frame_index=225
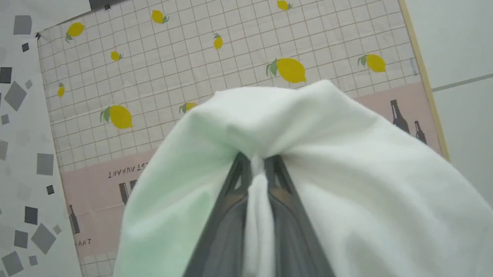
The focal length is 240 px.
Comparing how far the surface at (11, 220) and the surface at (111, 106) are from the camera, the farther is the surface at (11, 220).
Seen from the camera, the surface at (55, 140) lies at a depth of 845 mm.
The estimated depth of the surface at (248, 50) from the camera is 768 mm.
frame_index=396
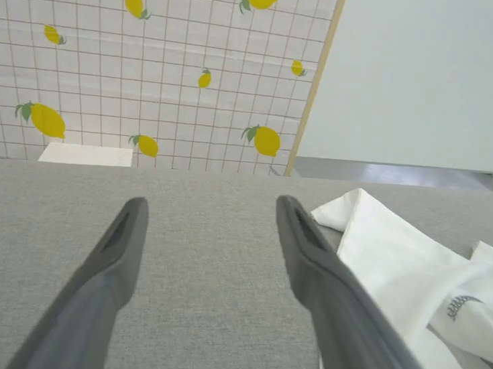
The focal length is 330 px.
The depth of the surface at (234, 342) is 213 mm.
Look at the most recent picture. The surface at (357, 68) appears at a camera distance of 1106 mm.
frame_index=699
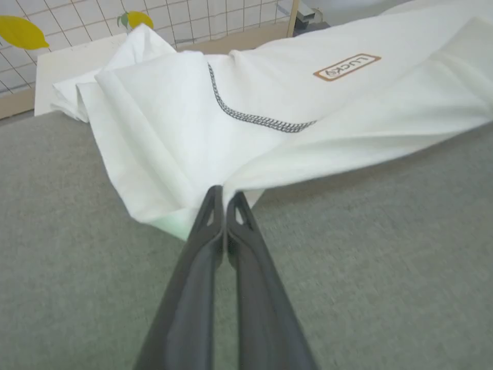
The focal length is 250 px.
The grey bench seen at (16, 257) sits 133 mm from the camera.
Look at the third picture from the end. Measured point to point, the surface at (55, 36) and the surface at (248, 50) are 674 mm apart.
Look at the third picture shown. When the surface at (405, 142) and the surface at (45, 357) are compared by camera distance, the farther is the surface at (405, 142).
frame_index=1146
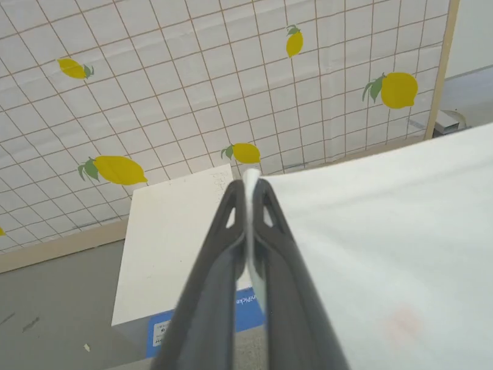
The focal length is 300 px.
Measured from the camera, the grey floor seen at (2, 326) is 657 mm away.
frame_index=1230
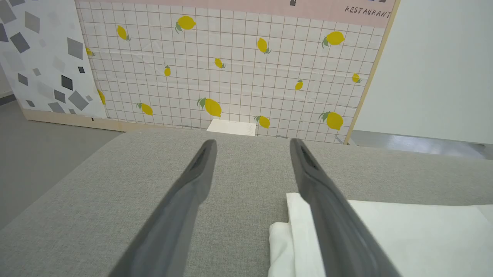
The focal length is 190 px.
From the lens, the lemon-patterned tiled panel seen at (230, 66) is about 837 mm away.
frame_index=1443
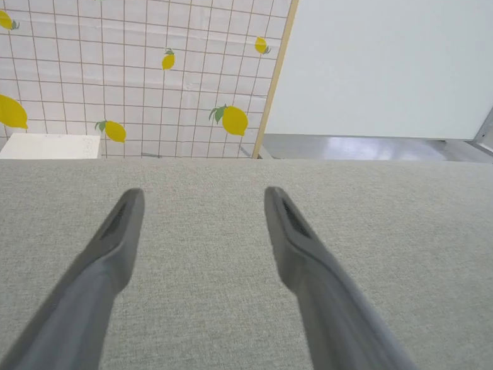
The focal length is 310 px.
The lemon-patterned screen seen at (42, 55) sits 636 mm from the camera.
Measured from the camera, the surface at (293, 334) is 203 mm away.
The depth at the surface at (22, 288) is 179 mm.
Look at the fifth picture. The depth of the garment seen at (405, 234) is 230 mm.
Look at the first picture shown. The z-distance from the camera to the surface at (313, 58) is 743 mm.
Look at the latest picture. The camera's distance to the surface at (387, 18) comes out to 1076 mm.
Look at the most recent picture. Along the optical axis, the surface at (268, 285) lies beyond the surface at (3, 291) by 58 mm.
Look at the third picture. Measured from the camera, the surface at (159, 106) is 165 mm away.
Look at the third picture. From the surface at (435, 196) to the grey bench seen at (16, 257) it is 252 mm.
